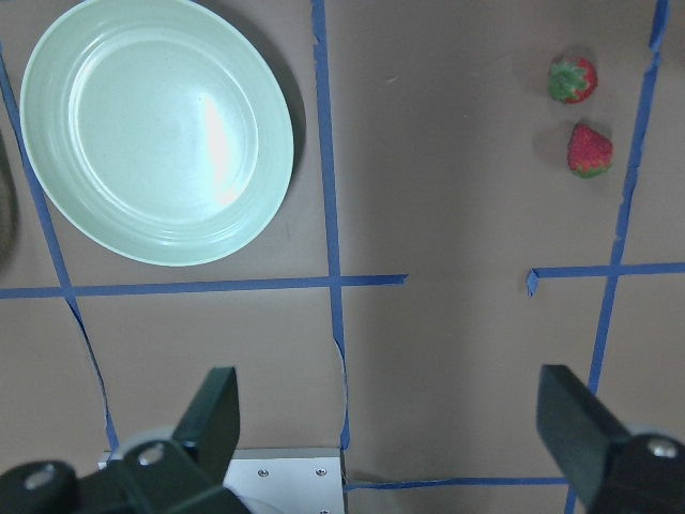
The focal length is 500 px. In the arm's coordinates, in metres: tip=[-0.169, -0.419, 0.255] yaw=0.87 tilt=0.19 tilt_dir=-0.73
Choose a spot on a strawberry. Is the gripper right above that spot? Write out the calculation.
Strawberry: at (572, 85)
Spot straight below the gripper: (373, 178)
Error right in the image ≈ 0.134 m
Error up in the image ≈ 0.070 m
Image right, in the arm's axes = (cos(yaw), sin(yaw)) = (cos(0.87), sin(0.87)) = (0.645, 0.764)
Image up, in the arm's axes = (-sin(yaw), cos(yaw)) = (-0.764, 0.645)
Move = error right × image right + error up × image up = 0.134 × (0.645, 0.764) + 0.070 × (-0.764, 0.645) = (0.033, 0.148) m
Goal = tip + move = (-0.169, -0.419) + (0.033, 0.148) = (-0.136, -0.271) m
Distance to move = √(0.033² + 0.148²) = 0.152 m
Lined up (within 0.02 m)? 0.152 ≥ 0.02, so no
